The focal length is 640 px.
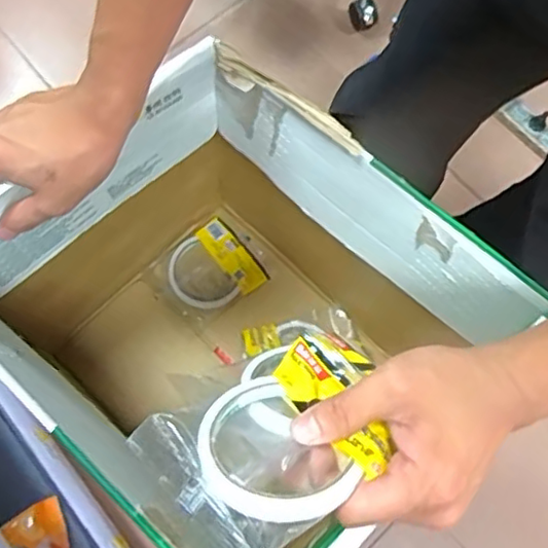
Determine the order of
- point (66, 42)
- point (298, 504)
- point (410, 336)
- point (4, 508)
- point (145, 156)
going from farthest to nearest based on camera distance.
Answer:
1. point (66, 42)
2. point (4, 508)
3. point (410, 336)
4. point (145, 156)
5. point (298, 504)

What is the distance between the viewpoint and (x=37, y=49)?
57.68 inches

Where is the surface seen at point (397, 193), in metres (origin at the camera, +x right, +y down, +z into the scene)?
(0.090, -0.059, 0.464)

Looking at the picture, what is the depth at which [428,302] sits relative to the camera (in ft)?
1.81

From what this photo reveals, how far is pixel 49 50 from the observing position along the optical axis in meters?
1.48

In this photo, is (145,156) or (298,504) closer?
(298,504)

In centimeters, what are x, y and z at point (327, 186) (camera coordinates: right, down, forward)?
(4.4, -7.2, 51.8)

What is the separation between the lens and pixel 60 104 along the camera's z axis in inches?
16.40

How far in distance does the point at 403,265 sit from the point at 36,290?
0.34 m

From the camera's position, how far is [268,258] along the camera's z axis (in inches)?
31.33

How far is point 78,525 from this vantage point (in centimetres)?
96.8

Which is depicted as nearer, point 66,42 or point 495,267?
point 495,267

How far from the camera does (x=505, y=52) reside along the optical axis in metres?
0.63

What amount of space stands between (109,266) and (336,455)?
1.374 ft

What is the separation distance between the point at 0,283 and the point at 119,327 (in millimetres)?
255

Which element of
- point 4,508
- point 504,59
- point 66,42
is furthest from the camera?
point 66,42

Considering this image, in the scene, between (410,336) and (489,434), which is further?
(410,336)

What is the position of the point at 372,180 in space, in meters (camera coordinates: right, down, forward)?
(0.073, -0.070, 0.471)

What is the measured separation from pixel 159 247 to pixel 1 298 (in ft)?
0.80

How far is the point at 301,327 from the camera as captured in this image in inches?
29.89

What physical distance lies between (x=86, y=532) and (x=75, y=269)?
0.49 m

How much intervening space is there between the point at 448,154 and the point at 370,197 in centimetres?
38.4

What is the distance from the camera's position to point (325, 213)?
55.5cm
